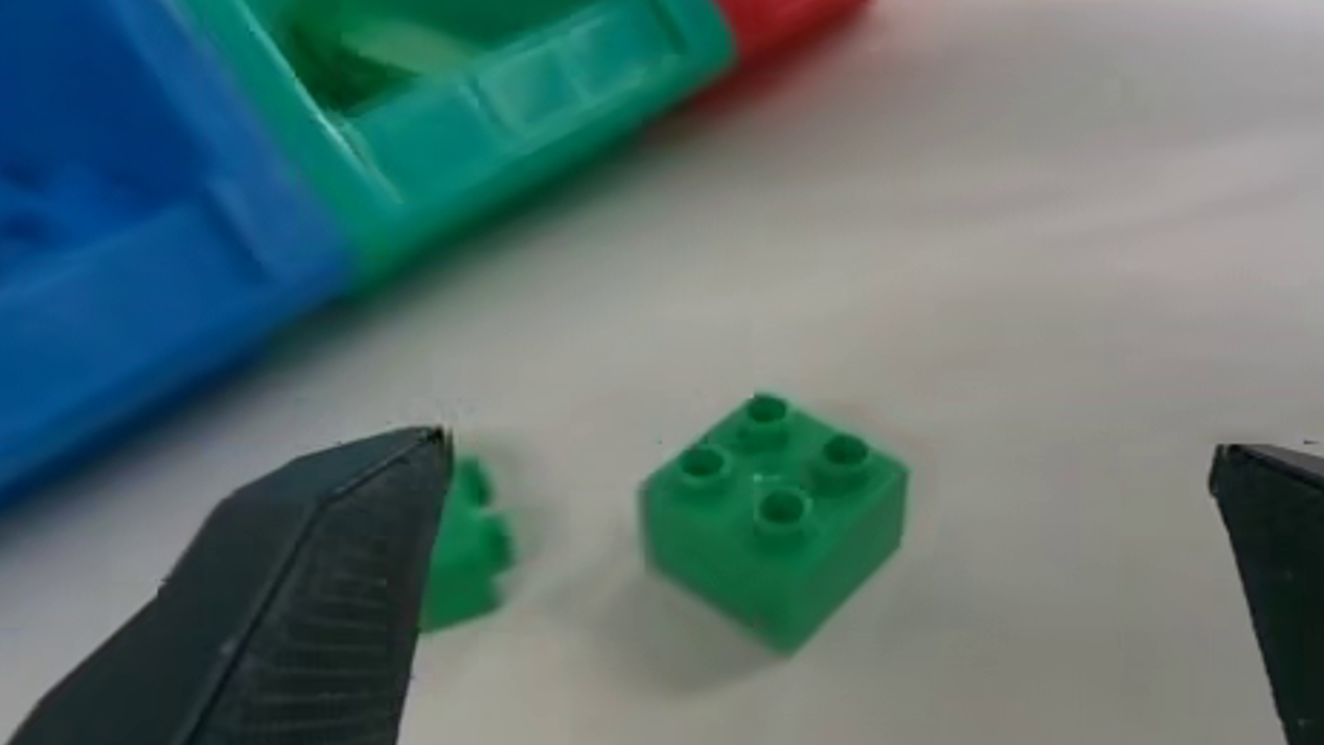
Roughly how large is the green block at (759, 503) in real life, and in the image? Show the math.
Physical size ≈ 3.6 cm
Edges: (685, 453), (866, 574)
Apparent size = √((866 - 685)² + (574 - 453)²) = 218 px
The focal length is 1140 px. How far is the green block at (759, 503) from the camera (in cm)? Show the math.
Depth = focal length × physical size / apparent size = 1140 × 3.6 / 218 = 18.8 cm
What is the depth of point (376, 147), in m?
0.225
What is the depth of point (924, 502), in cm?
20.3
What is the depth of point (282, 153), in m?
0.212
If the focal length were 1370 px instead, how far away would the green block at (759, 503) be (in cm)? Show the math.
Depth = focal length × physical size / apparent size = 1370 × 3.6 / 218 = 22.6 cm
